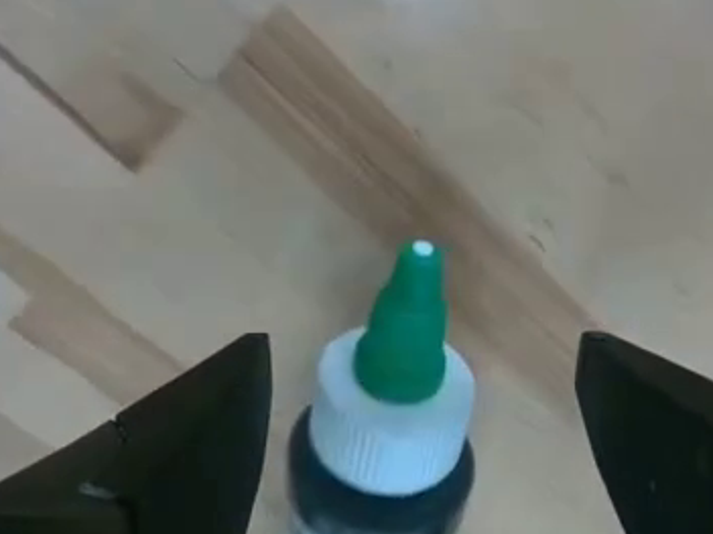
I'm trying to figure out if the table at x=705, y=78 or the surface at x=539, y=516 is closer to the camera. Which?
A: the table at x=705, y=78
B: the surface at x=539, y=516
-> A
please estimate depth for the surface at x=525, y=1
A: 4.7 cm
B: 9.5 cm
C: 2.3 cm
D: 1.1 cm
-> B
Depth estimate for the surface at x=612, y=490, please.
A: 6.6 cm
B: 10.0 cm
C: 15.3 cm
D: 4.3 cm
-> B
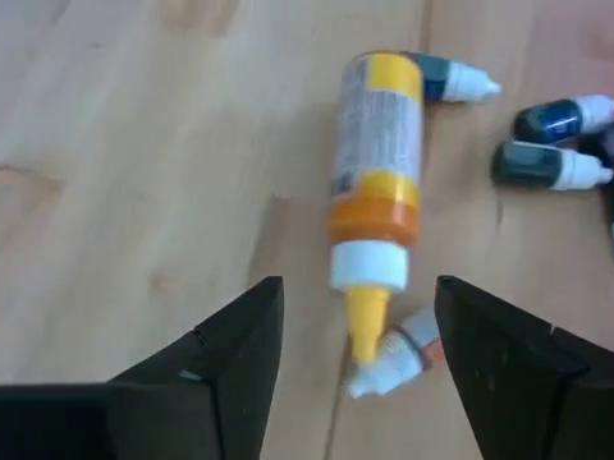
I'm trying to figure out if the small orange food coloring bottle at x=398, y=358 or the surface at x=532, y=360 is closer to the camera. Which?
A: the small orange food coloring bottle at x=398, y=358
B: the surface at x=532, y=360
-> B
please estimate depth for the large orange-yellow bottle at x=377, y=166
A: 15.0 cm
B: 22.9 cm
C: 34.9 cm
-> A
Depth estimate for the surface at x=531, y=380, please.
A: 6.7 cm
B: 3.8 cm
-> A
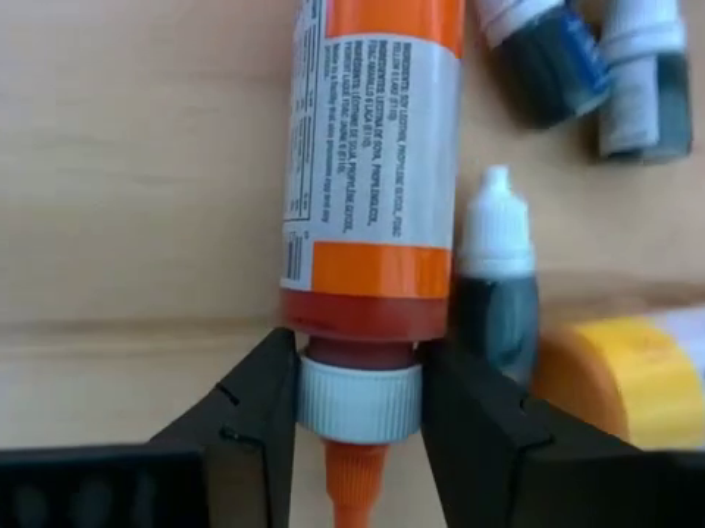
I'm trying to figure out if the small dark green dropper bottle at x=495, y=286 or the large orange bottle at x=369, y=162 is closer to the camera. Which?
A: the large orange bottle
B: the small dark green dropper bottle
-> A
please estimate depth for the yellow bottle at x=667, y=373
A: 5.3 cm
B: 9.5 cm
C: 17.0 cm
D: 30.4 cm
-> B
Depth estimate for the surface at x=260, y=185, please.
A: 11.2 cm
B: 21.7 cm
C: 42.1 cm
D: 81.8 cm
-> A
